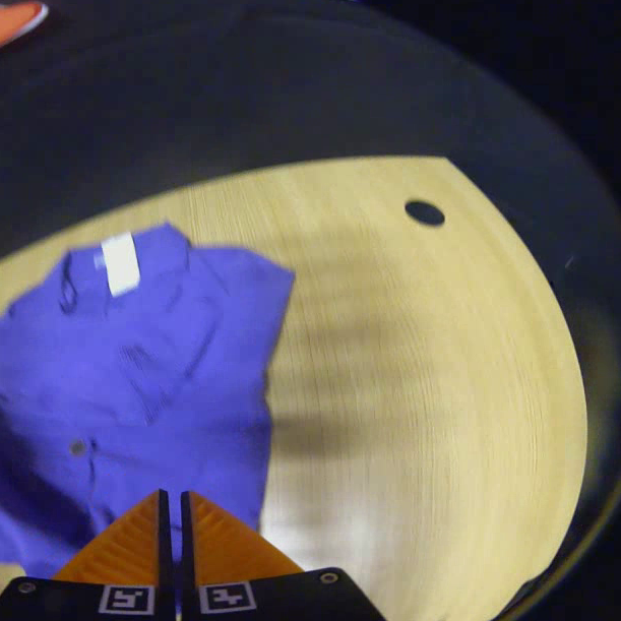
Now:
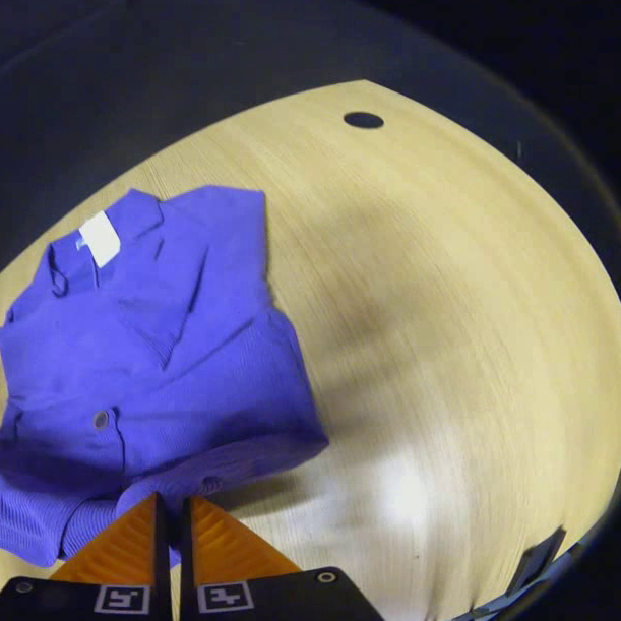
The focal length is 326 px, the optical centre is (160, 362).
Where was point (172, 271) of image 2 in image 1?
[181, 328]
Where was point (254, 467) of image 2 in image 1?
hidden
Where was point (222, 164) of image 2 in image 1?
[263, 220]
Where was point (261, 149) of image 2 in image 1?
[307, 217]
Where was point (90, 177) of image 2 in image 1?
[128, 189]
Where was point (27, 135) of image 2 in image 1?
[82, 136]
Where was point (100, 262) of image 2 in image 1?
[114, 290]
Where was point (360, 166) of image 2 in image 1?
[397, 268]
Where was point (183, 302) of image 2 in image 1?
[183, 366]
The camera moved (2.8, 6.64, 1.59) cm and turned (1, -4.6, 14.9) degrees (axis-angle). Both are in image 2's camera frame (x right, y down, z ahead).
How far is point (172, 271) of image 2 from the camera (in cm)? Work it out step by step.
Match in image 1: (181, 328)
Lens distortion: too large to triangulate
Depth ≈ 34.1 cm
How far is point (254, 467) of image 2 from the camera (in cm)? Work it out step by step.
Match in image 1: hidden, so can't triangulate
Depth ≈ 17.0 cm
